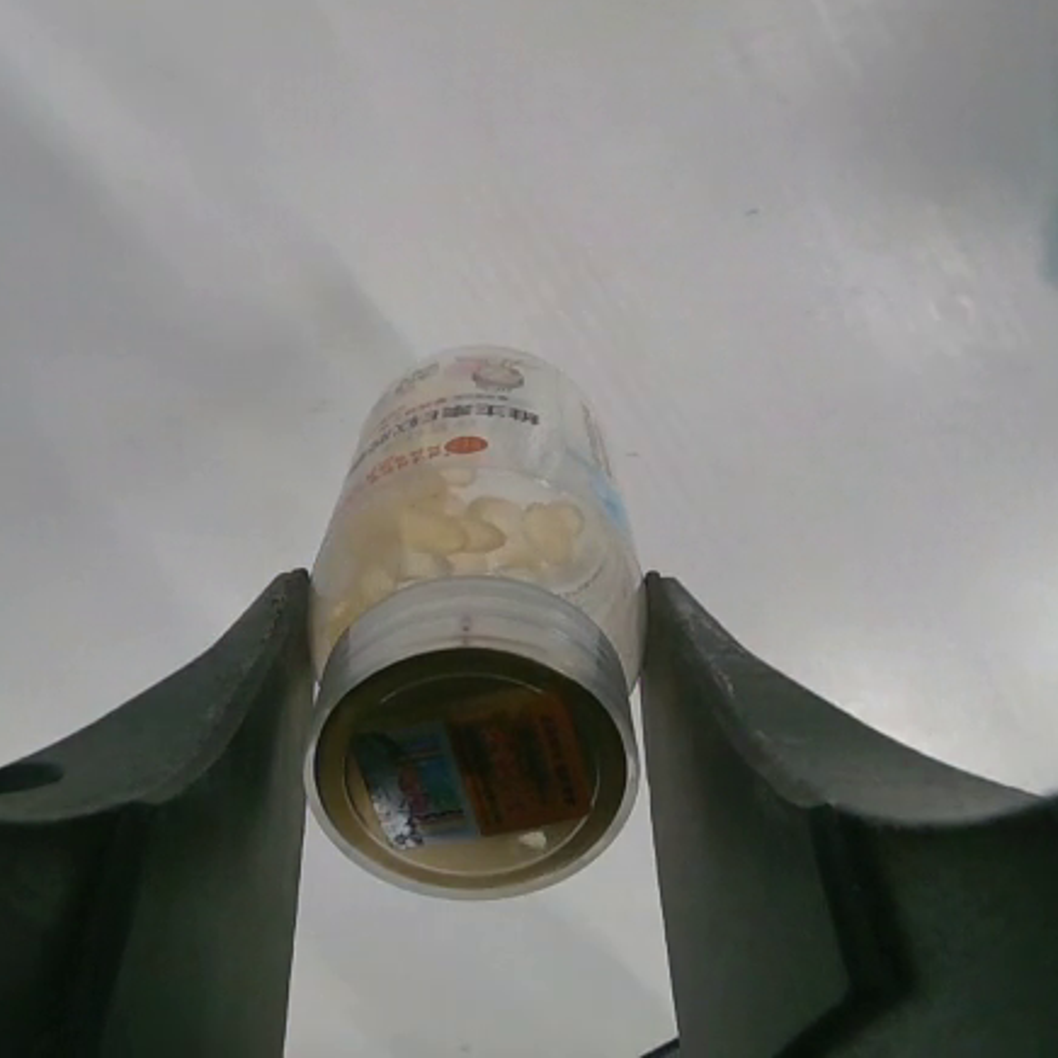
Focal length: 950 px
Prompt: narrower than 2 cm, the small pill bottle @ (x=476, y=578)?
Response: Nope

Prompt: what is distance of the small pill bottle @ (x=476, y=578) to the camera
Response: About 0.12 m.

